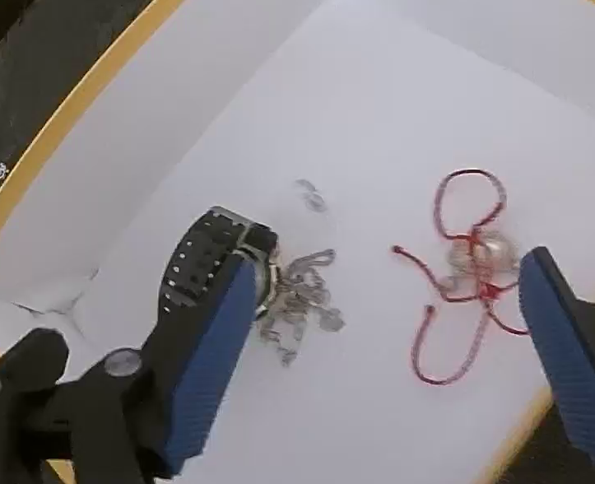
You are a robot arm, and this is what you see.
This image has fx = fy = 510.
From where the picture was taken, the point at <405, 146> is about 0.281 meters away.
From where the picture was taken, the point at <212, 162> is about 0.313 meters away.
From where the picture was taken, the point at <528, 463> is about 0.224 meters away.
From where the picture was taken, the point at <547, 333> is about 0.095 meters away.
